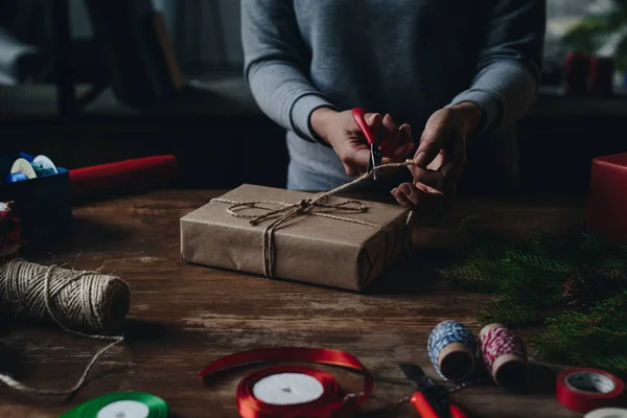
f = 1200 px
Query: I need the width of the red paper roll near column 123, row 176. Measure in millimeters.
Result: approx. 49mm
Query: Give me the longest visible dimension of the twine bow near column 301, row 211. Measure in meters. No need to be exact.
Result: approx. 0.25m
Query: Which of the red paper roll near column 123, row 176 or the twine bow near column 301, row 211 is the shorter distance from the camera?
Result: the twine bow
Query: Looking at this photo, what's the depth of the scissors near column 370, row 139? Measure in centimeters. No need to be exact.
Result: approx. 172cm
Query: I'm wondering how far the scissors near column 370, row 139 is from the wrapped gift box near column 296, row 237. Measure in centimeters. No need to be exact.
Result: approx. 24cm
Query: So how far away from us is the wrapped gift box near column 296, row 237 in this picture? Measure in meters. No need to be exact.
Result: approx. 1.55m
